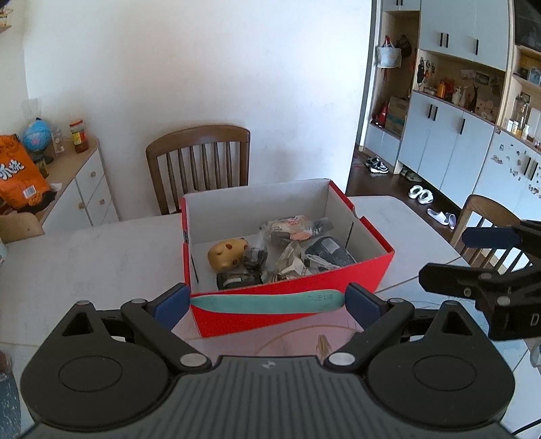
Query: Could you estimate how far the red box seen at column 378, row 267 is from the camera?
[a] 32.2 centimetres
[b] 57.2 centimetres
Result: a
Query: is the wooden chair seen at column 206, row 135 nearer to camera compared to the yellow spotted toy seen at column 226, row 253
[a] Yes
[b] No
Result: b
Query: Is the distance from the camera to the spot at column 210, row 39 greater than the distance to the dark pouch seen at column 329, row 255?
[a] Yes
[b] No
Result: a
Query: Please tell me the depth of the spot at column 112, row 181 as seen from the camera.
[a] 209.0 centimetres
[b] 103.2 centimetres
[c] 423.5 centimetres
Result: b
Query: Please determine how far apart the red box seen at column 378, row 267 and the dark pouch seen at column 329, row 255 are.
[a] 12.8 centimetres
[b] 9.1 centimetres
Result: b
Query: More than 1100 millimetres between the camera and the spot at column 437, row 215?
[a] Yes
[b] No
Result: a
